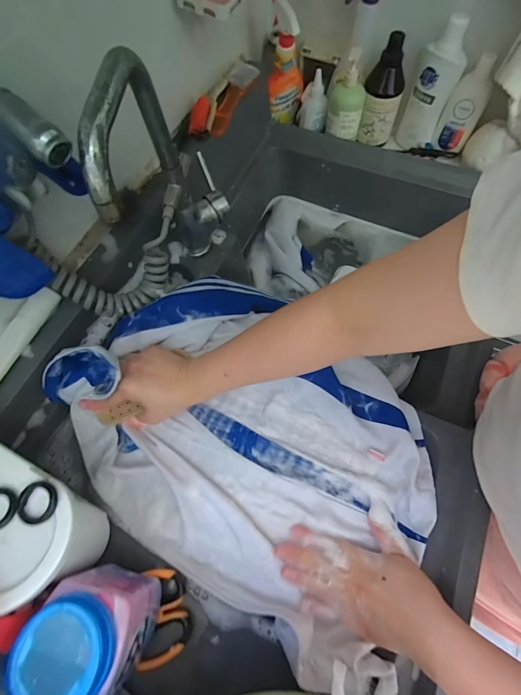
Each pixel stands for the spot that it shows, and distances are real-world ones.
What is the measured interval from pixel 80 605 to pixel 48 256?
385 millimetres

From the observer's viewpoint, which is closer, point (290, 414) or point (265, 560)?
point (265, 560)

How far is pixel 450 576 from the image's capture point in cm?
37.5

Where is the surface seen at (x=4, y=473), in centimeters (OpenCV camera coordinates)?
(-22.7, 11.1, 29.6)

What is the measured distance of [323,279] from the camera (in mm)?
791

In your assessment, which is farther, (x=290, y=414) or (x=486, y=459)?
(x=290, y=414)

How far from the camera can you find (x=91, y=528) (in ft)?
1.227

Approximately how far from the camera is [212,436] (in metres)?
0.464

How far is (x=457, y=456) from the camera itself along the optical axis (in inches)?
16.82

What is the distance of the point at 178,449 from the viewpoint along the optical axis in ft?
1.496

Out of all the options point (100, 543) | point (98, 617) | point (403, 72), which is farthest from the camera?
point (403, 72)

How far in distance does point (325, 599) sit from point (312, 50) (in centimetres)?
100.6

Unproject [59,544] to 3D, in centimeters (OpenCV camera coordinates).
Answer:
(-16.7, 16.3, 27.7)

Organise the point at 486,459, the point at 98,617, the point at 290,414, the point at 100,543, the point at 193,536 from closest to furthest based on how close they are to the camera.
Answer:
the point at 98,617 → the point at 486,459 → the point at 100,543 → the point at 193,536 → the point at 290,414

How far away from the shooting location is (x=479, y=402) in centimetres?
48.0

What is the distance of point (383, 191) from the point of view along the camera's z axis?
2.505ft

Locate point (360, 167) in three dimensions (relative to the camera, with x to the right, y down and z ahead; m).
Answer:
(0.223, -0.400, 0.740)

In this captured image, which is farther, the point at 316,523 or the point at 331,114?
the point at 331,114

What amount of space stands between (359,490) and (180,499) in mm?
228

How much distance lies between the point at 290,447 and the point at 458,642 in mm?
241

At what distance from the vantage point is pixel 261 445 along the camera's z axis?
17.94 inches

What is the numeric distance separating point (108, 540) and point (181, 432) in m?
0.148
